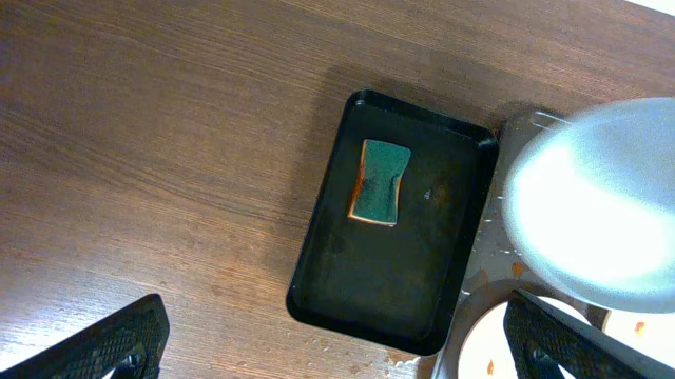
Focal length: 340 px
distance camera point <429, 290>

About 0.421 m.

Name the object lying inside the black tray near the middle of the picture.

It is a green sponge with a lighter orange-brown underside.

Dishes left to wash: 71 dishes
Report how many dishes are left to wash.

71 dishes

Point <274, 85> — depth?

About 0.422 m.

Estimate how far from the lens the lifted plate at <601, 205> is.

About 0.293 m.

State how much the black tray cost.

Can't tell from the photo

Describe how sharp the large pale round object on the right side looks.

Blurry, with a bright glare

